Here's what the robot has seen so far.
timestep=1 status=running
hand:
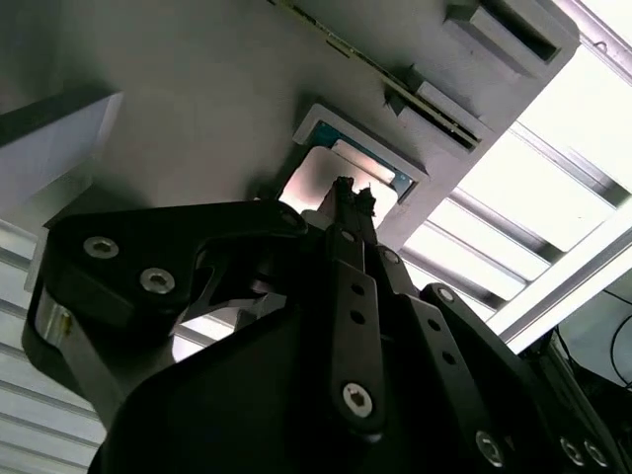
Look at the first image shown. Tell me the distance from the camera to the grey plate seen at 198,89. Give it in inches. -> ~6.2 inches
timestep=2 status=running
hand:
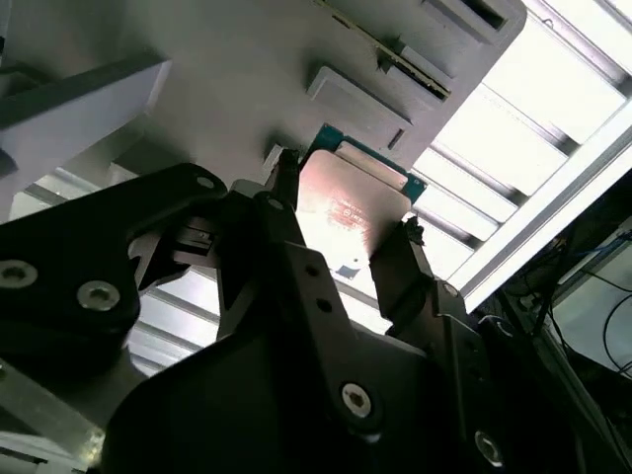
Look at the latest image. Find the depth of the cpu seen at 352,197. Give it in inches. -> ~5.7 inches
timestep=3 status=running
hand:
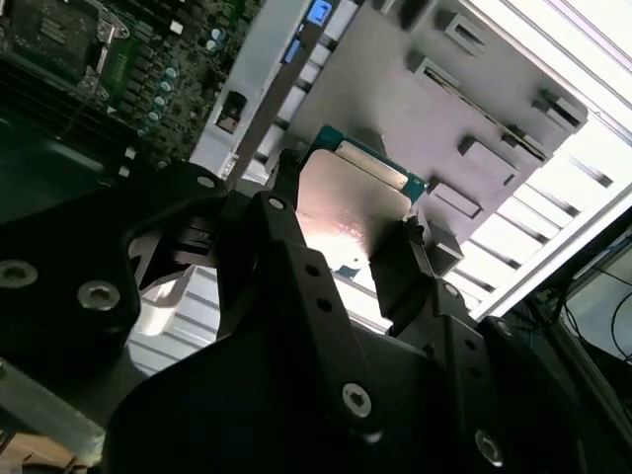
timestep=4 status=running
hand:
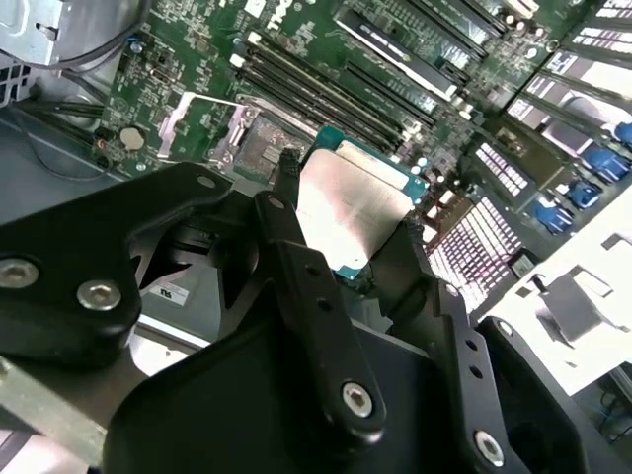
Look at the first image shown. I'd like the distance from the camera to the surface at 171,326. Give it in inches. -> ~2.9 inches
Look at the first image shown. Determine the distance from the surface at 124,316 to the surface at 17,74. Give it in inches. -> ~5.8 inches
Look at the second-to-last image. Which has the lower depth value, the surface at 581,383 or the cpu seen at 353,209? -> the cpu seen at 353,209
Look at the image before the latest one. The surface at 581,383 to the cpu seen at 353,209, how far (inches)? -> ~50.4 inches
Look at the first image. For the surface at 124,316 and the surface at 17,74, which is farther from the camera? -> the surface at 17,74
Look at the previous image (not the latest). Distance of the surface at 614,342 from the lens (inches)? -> ~57.7 inches
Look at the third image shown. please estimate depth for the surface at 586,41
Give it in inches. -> ~12.4 inches
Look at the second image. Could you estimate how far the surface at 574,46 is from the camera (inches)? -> ~7.9 inches
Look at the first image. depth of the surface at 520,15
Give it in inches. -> ~4.7 inches
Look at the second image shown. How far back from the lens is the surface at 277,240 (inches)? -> ~3.7 inches
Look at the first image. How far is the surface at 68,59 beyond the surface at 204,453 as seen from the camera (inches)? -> ~3.9 inches
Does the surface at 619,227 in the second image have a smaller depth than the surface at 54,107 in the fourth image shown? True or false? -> false
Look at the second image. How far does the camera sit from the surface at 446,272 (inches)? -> ~11.0 inches
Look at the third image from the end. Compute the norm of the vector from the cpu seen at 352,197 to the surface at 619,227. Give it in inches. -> ~42.2 inches
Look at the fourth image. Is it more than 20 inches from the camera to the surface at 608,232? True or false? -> false
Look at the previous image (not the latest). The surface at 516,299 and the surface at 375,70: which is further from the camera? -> the surface at 516,299
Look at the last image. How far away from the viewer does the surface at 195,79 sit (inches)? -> ~12.4 inches
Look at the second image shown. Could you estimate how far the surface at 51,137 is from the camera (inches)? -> ~4.9 inches
